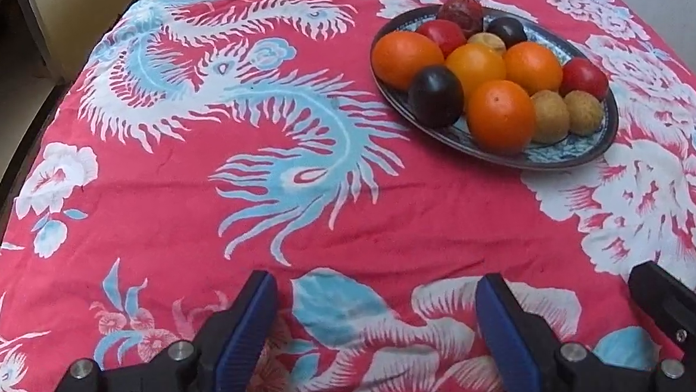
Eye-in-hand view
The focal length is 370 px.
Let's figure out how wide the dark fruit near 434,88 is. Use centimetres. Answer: About 2.3cm
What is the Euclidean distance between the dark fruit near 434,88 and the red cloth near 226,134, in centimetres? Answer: About 10.3cm
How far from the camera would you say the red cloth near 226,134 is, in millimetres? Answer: About 171mm
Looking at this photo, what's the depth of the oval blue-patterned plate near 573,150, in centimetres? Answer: About 16.3cm
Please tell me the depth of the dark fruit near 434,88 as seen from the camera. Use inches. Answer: About 5.6in
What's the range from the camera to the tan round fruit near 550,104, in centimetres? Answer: About 15.5cm
